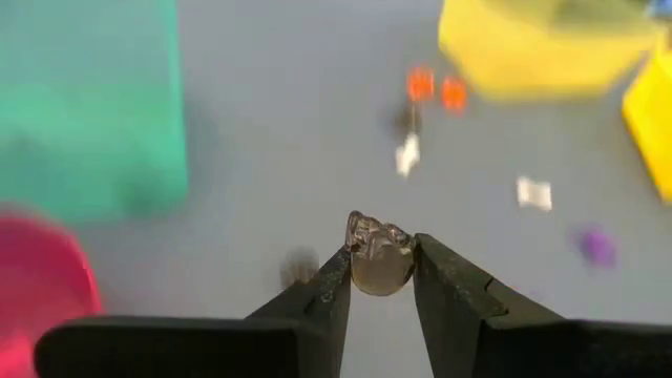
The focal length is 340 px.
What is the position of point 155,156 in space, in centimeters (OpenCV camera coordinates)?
(-11.6, -2.2, 21.4)

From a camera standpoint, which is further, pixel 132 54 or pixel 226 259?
pixel 132 54

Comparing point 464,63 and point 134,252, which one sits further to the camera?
point 464,63

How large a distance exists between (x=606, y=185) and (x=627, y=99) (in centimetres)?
12.1

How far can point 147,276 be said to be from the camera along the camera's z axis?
172 mm

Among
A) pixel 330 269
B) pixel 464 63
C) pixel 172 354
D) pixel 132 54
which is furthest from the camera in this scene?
pixel 464 63

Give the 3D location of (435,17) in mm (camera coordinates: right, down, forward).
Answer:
(113, -205, 396)

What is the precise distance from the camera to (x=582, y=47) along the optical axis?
0.943 ft

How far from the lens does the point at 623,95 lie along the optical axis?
0.364 m

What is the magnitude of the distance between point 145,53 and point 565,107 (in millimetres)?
386

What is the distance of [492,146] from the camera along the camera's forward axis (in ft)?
0.911

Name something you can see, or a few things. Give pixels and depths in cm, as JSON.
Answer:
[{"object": "small dark grey skull", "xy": [379, 255], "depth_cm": 10.0}]

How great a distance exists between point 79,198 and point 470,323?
21.2 centimetres

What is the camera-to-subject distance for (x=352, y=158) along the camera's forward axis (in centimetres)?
24.4

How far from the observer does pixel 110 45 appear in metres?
0.270

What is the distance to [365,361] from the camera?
0.166 m

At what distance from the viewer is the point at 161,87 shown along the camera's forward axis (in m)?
0.251

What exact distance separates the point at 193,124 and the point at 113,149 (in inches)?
2.02
